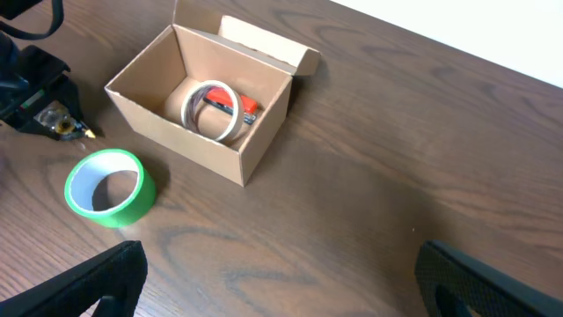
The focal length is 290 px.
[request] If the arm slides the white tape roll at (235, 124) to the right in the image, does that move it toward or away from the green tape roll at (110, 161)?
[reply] away from
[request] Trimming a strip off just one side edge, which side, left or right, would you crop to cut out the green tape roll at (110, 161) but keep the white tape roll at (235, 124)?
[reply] left
